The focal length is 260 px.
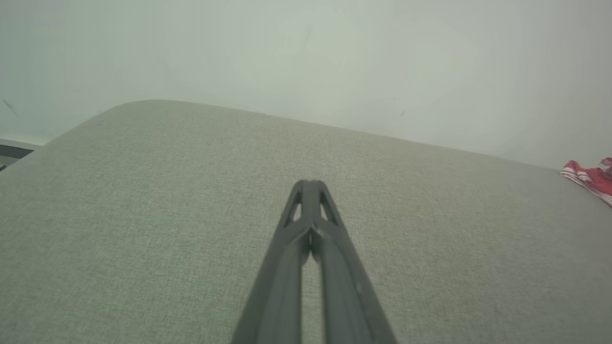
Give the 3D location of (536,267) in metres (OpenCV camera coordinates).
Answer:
(0.237, 0.098, 0.252)

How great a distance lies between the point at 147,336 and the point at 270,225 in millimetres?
123

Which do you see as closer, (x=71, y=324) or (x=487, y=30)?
(x=71, y=324)

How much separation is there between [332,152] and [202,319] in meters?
0.263

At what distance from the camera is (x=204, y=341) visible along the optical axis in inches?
6.20

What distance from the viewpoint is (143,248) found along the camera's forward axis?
0.649ft

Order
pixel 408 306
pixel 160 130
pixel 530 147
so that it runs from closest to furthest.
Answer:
pixel 408 306 < pixel 160 130 < pixel 530 147

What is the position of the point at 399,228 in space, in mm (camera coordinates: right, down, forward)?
(96, 58, 260)

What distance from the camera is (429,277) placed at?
0.725 feet

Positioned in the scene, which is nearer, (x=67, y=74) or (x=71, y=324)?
(x=71, y=324)

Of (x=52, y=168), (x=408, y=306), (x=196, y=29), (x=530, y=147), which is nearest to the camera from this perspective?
(x=408, y=306)

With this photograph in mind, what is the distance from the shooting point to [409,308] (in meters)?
0.196

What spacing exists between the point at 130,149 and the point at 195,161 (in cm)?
8.6

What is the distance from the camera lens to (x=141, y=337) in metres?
0.151

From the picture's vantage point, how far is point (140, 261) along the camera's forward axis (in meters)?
0.188

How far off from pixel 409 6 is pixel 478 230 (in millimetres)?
488

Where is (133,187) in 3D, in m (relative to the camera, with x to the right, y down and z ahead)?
(-0.175, 0.016, 0.249)

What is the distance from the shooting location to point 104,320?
15.3cm

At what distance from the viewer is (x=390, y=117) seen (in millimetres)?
660

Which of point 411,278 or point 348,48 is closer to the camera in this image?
point 411,278

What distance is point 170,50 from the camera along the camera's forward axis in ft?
1.888

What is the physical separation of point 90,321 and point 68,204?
0.125 meters

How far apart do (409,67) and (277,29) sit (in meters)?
0.313
